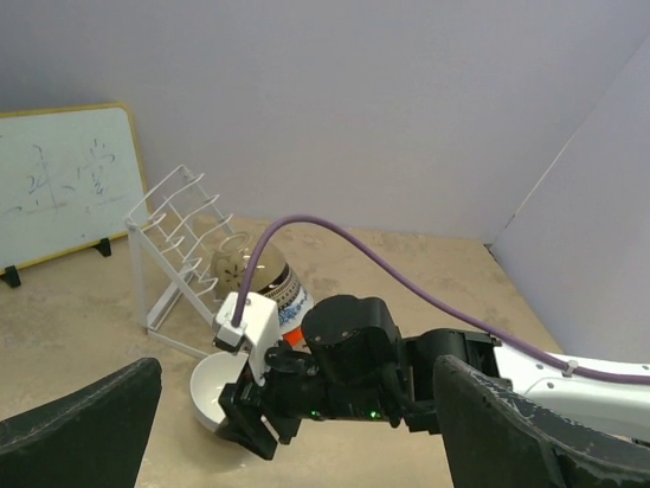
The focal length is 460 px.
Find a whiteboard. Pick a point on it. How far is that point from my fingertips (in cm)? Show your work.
Where the fingertips would meet: pixel (296, 366), depth ≈ 14.8 cm
Whiteboard: pixel (40, 184), depth ≈ 67.5 cm
Forward = object depth - fingertip depth = 67.5 - 14.8 = 52.7 cm
Right of the fingertips ≈ -40.8 cm
Down from the fingertips ≈ -17.9 cm
Distance = √(forward² + right² + down²) = √(52.7² + (-40.8)² + (-17.9)²) = 69.0 cm
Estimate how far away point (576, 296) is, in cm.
104.5
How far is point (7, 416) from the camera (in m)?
0.547
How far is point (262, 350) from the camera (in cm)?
41.6
